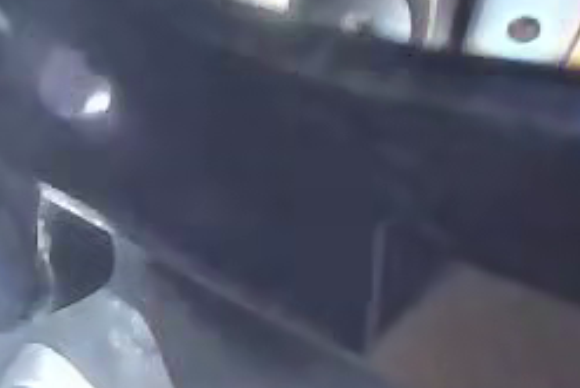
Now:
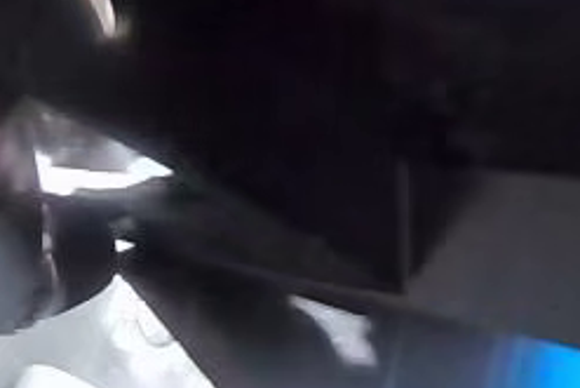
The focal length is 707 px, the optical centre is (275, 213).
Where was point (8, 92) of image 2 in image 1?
on the gripper
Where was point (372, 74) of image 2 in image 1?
moved
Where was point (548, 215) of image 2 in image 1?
moved
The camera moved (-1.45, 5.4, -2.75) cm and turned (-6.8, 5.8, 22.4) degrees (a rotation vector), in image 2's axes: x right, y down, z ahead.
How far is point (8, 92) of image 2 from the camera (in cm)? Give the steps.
Same point in image 1: it moves with the camera, so can't triangulate
Depth by eye ~ 6.7 cm
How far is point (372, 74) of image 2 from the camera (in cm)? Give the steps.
Same point in image 1: it moved, so can't triangulate
Depth by eye ~ 6.8 cm
